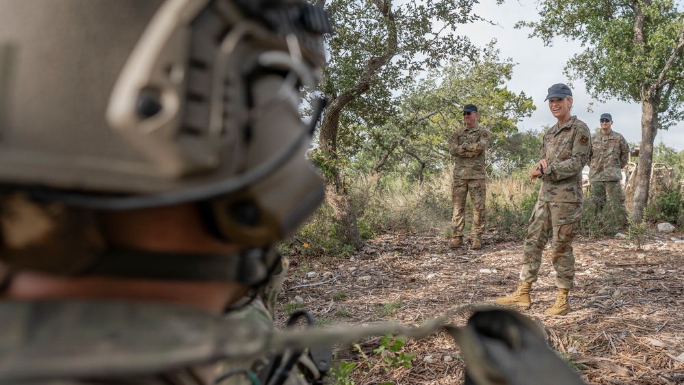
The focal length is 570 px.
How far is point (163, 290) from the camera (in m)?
1.67
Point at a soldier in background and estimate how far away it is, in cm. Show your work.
Pixel: (555, 203)
Edge pixels: (545, 312), (570, 90)
Size in pixels = √((570 - 545)² + (312 - 90)²) = 223 px
True size ≈ 170.0 cm
Distance = focal length × true size / size in pixels = 570 × 170.0 / 223 = 434.5 cm
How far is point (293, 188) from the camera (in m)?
1.70
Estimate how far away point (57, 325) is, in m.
1.57
